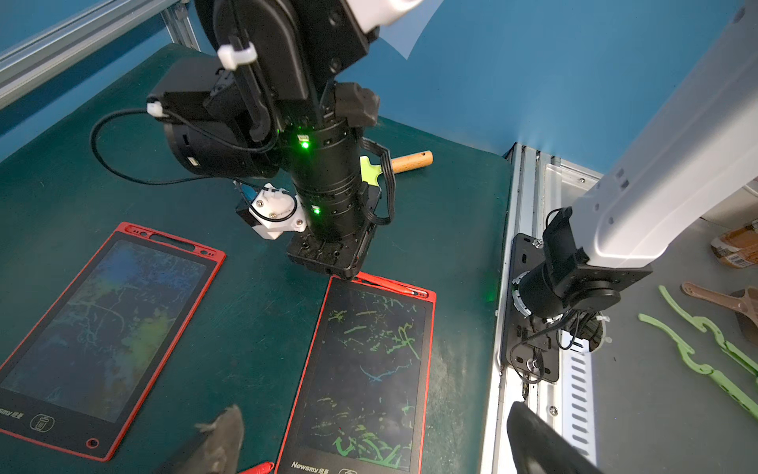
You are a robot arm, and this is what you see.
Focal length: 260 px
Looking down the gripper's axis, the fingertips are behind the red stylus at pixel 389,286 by 23.9cm.
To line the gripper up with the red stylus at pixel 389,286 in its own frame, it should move 2.1cm to the right and 10.4cm down.
